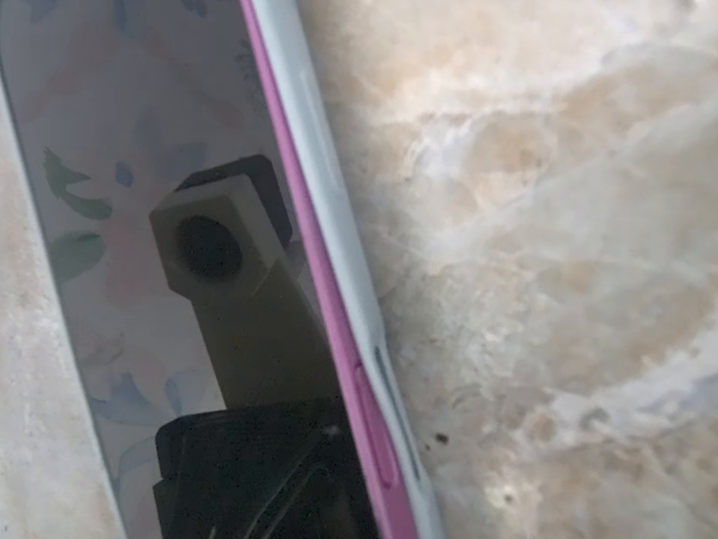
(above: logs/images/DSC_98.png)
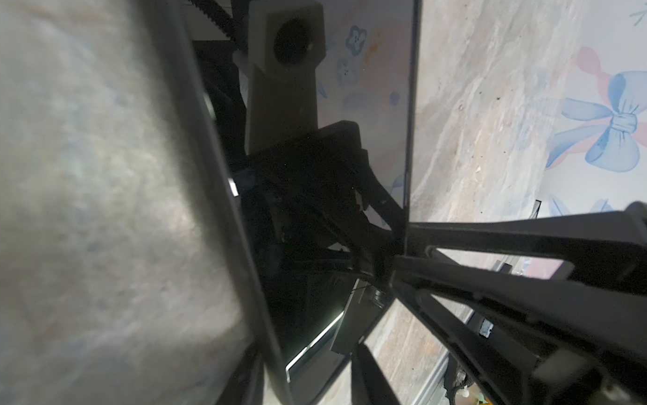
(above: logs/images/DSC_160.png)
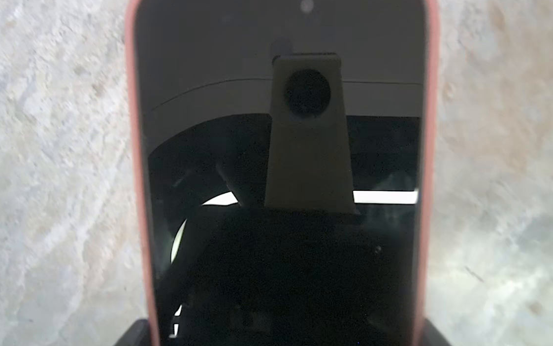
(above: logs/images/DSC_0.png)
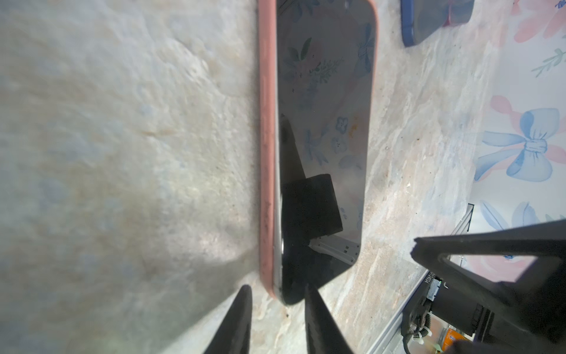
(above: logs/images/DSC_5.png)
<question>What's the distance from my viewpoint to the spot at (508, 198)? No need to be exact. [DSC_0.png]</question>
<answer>13 centimeters</answer>
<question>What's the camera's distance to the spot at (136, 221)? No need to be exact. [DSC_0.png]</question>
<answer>16 centimeters</answer>
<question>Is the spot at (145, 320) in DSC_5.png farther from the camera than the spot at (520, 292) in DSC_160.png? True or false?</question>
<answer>false</answer>
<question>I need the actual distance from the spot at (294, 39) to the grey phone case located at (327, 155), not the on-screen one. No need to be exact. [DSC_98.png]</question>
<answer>2 centimeters</answer>
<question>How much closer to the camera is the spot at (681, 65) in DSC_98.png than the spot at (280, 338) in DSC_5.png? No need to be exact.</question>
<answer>6 centimeters</answer>
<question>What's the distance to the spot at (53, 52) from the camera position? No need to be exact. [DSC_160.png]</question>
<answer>4 centimeters</answer>
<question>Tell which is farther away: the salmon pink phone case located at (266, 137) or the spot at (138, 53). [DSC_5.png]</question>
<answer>the salmon pink phone case located at (266, 137)</answer>
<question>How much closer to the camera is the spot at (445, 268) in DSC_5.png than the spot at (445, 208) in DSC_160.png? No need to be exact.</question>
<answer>8 centimeters</answer>
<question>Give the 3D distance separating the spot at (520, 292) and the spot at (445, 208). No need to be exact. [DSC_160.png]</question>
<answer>10 centimeters</answer>
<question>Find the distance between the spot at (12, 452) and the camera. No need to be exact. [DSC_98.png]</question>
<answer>16 centimeters</answer>
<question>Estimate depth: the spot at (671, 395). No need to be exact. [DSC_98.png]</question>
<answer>8 centimeters</answer>
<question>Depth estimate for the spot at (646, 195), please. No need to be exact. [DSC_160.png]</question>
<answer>51 centimeters</answer>
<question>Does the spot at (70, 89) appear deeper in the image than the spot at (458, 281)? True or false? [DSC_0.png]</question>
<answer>true</answer>
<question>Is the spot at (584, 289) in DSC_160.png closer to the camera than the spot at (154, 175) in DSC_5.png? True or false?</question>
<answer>false</answer>
